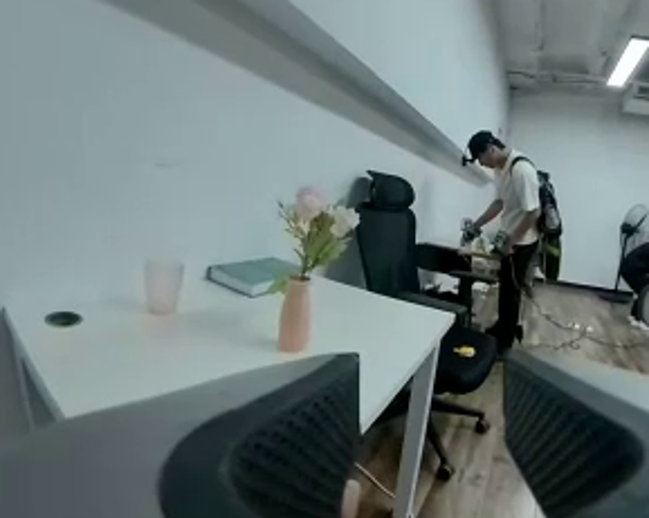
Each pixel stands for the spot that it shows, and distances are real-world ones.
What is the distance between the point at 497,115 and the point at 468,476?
147.57 inches

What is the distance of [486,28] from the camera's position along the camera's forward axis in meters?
2.342

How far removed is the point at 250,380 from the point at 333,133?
1275mm

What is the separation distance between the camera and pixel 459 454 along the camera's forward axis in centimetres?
135.2

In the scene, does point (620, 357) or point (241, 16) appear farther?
point (620, 357)

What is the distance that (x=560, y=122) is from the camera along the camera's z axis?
12.740ft

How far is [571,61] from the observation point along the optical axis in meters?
3.130

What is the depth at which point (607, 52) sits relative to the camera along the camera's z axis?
266.4cm

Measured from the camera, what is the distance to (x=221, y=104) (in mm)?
839

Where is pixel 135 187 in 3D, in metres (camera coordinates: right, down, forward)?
(-0.419, -0.139, 0.734)

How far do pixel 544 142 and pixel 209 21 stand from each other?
496.7 centimetres

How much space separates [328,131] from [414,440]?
3.556 feet

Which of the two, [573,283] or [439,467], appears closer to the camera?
[439,467]

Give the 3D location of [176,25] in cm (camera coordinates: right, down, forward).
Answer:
(-37.1, -50.0, 66.7)

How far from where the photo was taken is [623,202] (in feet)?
11.599

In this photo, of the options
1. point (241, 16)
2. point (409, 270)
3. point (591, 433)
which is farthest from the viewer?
point (409, 270)

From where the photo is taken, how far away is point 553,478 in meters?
0.069

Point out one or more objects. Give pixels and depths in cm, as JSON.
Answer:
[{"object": "vase", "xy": [295, 315], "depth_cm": 62.0}]
